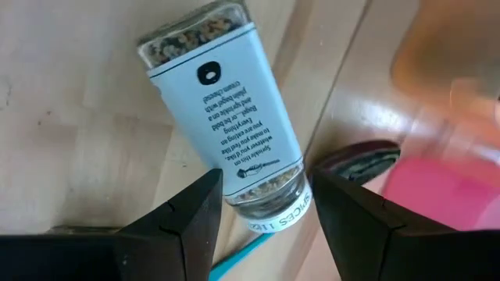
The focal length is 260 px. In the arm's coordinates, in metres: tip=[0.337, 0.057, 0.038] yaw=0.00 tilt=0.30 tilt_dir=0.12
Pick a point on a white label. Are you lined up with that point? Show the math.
White label: pixel (216, 83)
Going straight down, the gripper lands at: (269, 176)
Offset right in the image ≈ -0.022 m
Offset up in the image ≈ 0.042 m
Image right, in the arm's axes = (cos(yaw), sin(yaw)) = (cos(0.00), sin(0.00)) = (1.000, 0.000)
Image up, in the arm's axes = (-sin(yaw), cos(yaw)) = (0.000, 1.000)
Move = offset right · image right + offset up · image up = -0.022 · (1.000, 0.000) + 0.042 · (0.000, 1.000) = (-0.022, 0.042) m
Goal = tip + move = (0.337, 0.057) + (-0.022, 0.042) = (0.315, 0.099) m
Distance to move = √((-0.022)² + 0.042²) = 0.047 m
Lined up (within 0.02 m)? 0.047 ≥ 0.02, so no
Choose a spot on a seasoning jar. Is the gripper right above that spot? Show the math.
Seasoning jar: pixel (201, 54)
Going straight down, the gripper lands at: (269, 176)
Offset right in the image ≈ -0.027 m
Offset up in the image ≈ 0.052 m
Image right, in the arm's axes = (cos(yaw), sin(yaw)) = (cos(0.00), sin(0.00)) = (1.000, 0.000)
Image up, in the arm's axes = (-sin(yaw), cos(yaw)) = (0.000, 1.000)
Move = offset right · image right + offset up · image up = -0.027 · (1.000, 0.000) + 0.052 · (0.000, 1.000) = (-0.027, 0.052) m
Goal = tip + move = (0.337, 0.057) + (-0.027, 0.052) = (0.310, 0.109) m
Distance to move = √((-0.027)² + 0.052²) = 0.059 m
Lined up (within 0.02 m)? 0.059 ≥ 0.02, so no
